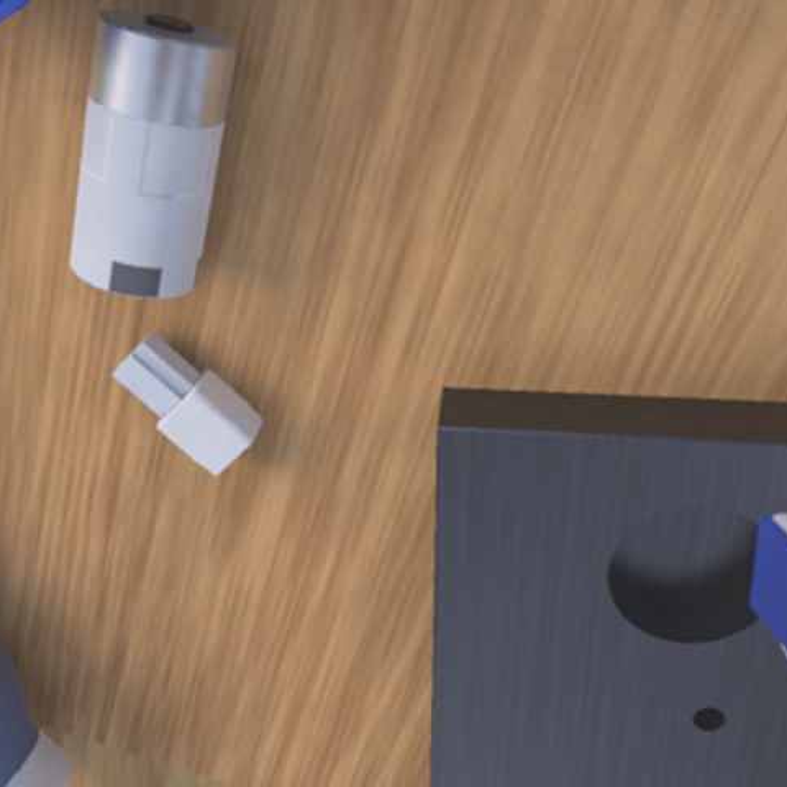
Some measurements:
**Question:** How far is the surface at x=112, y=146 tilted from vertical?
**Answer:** roughly 73 deg

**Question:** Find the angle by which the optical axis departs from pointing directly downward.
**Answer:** roughly 26 deg

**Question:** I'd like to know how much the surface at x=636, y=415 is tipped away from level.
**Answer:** roughly 90 deg

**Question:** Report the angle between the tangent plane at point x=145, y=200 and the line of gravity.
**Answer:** roughly 73 deg

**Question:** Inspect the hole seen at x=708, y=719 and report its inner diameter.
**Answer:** roughly 0.7 cm

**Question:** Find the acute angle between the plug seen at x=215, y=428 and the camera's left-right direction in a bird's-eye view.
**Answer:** roughly 45 deg

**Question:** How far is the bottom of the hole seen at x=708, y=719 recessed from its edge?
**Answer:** roughly 0.6 cm

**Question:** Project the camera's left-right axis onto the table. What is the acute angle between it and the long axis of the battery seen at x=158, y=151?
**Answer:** roughly 76 deg

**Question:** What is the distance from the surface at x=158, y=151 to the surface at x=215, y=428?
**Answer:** roughly 6.5 cm

